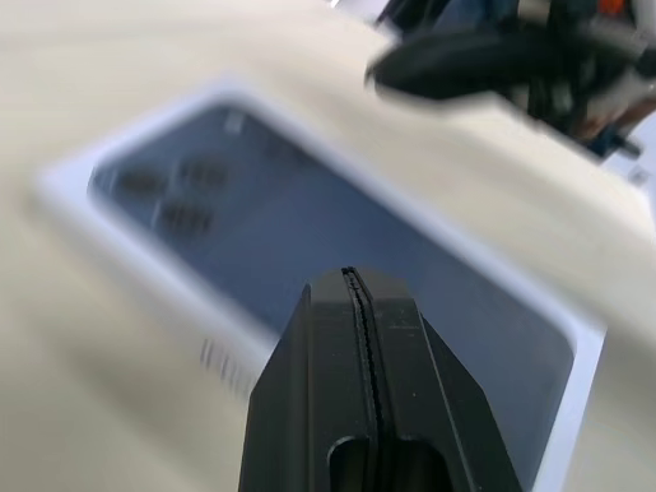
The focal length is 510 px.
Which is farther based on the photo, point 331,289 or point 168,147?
point 168,147

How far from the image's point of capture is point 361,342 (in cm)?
6.8

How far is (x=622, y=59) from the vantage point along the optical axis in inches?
7.96

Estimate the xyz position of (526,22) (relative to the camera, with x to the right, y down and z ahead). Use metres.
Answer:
(0.080, -0.090, 0.204)

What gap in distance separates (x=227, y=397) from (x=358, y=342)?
0.084m

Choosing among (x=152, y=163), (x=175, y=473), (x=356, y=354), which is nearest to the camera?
(x=356, y=354)

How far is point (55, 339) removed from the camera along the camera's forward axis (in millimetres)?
131

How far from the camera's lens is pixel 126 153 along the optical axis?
0.171 meters

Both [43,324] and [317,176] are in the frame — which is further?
[317,176]

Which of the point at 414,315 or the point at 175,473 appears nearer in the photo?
the point at 414,315

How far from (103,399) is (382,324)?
89mm

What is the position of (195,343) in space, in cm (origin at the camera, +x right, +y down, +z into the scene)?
(-3.9, 2.9, 14.5)

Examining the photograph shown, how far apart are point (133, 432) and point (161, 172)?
8.6cm

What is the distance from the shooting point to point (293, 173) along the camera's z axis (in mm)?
190

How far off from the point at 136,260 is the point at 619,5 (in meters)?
0.201

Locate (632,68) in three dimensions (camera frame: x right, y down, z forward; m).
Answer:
(0.125, -0.073, 0.208)

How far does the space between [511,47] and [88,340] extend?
0.616 feet

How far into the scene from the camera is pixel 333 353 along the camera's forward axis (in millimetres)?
66

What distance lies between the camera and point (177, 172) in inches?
6.72

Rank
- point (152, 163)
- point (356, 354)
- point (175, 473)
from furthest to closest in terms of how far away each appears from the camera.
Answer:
point (152, 163), point (175, 473), point (356, 354)

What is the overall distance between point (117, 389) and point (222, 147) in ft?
0.308

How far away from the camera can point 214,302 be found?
5.87 inches

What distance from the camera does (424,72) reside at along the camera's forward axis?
199mm
